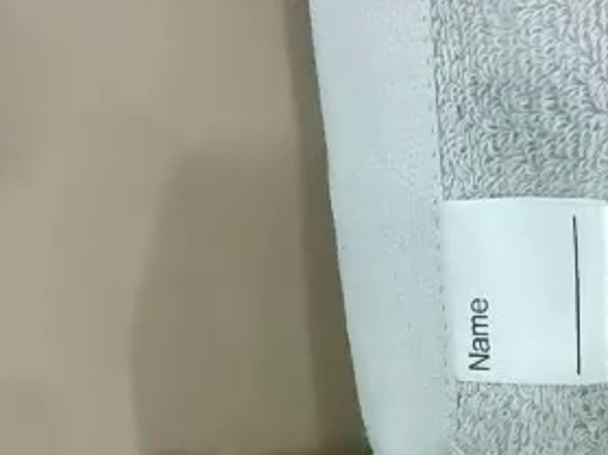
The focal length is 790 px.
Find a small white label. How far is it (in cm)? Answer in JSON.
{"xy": [524, 260], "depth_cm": 12.7}
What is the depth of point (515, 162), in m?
0.123
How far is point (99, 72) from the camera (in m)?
0.118
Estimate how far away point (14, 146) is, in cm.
12.1
